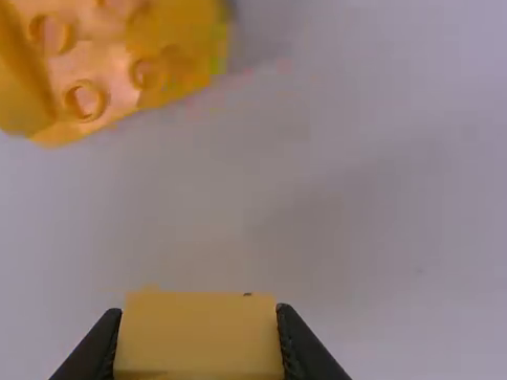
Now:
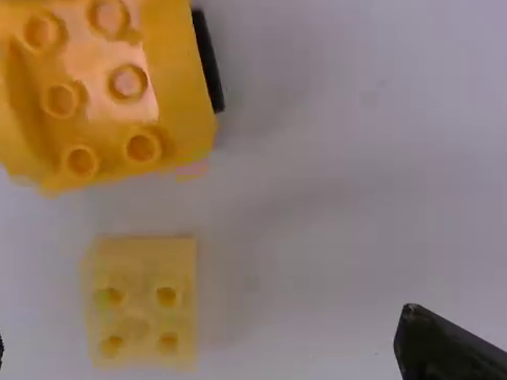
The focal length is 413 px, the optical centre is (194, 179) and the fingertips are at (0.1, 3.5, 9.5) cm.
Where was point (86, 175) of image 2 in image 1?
[90, 118]
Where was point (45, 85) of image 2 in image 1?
[27, 15]
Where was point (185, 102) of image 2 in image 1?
[191, 6]
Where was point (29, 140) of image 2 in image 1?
[16, 81]
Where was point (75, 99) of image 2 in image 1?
[64, 29]
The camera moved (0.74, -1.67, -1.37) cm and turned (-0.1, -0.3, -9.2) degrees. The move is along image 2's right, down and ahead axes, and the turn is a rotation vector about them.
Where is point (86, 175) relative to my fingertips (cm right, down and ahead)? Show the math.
Same point in image 1: (90, 118)
Lens distortion: small
With the camera's turn undone = (90, 118) rotated by (0.1, 0.3, 9.2) degrees = (103, 102)
Parallax in y = 102 - 175 = -73 px
Pixels from centre = 102 - 179 = -77 px
Depth = (focal length * move down - pixels from centre * move ahead) / parallax = (413 * (-1.67) - (-77) * (-1.37)) / (-73) = (-689.71 - 105.49) / (-73) = -795.2 / (-73) = 10.9 cm
Right of the camera = (x - centre x) * depth / focal length = (86 - 194) * 10.9 / 413 = -2.9 cm
Down from the camera = (y - centre y) * depth / focal length = (175 - 179) * 10.9 / 413 = -0.1 cm
From the fingertips = (right, down, depth) - fingertips = (-2.9, -0.1, 10.9) - (0.1, 3.5, 9.5) = (-3.0, -3.6, 1.4) cm
Would the fingertips close on that exact spot? no
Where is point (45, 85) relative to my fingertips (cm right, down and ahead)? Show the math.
Same point in image 1: (27, 15)
Lens distortion: small
With the camera's turn undone = (27, 15) rotated by (0.1, 0.3, 9.2) degrees = (58, -10)
Parallax in y = -10 - 85 = -95 px
Pixels from centre = -10 - 179 = -189 px
Depth = (focal length * move down - pixels from centre * move ahead) / parallax = (413 * (-1.67) - (-189) * (-1.37)) / (-95) = (-689.71 - 258.93) / (-95) = -948.64 / (-95) = 10.0 cm
Right of the camera = (x - centre x) * depth / focal length = (45 - 194) * 10.0 / 413 = -3.6 cm
Down from the camera = (y - centre y) * depth / focal length = (85 - 179) * 10.0 / 413 = -2.3 cm
From the fingertips = (right, down, depth) - fingertips = (-3.6, -2.3, 10.0) - (0.1, 3.5, 9.5) = (-3.7, -5.8, 0.5) cm
Would the fingertips close on that exact spot? no
